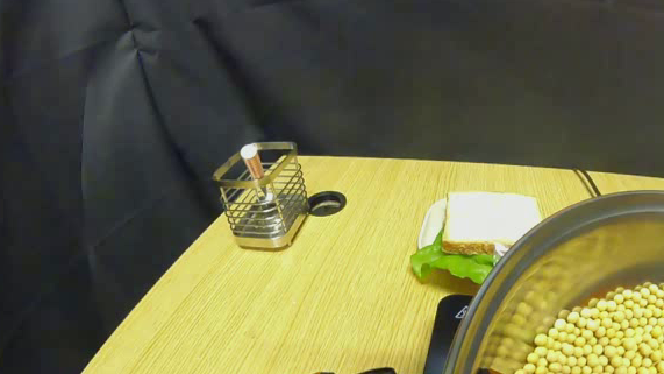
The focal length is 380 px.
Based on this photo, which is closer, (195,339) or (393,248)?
(195,339)

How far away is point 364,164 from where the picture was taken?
2.004 feet

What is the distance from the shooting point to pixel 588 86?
16.90 inches

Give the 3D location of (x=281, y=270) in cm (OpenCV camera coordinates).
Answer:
(-5.8, 10.5, 40.6)

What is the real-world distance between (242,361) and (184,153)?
50.4cm

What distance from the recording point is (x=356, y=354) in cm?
28.8

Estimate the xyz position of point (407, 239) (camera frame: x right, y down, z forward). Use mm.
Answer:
(87, 69, 419)

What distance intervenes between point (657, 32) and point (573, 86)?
174 millimetres

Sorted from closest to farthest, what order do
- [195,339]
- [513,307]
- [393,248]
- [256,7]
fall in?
[513,307]
[195,339]
[393,248]
[256,7]

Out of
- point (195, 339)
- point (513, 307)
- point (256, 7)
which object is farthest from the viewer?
point (256, 7)

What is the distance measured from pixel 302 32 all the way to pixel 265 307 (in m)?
0.467

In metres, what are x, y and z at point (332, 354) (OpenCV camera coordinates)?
(-0.005, 0.164, 0.294)

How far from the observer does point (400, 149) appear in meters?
0.638

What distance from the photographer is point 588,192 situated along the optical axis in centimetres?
44.4

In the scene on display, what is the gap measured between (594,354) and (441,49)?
0.487 m

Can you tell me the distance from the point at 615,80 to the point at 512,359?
49.4cm

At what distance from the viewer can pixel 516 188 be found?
484 mm

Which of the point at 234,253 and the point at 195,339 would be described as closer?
the point at 195,339

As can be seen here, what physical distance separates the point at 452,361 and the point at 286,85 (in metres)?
0.609

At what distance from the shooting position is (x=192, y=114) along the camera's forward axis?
668 mm

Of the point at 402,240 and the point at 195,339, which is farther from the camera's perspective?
the point at 402,240

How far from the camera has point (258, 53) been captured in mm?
612

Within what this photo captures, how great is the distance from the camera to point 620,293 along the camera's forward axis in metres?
0.161
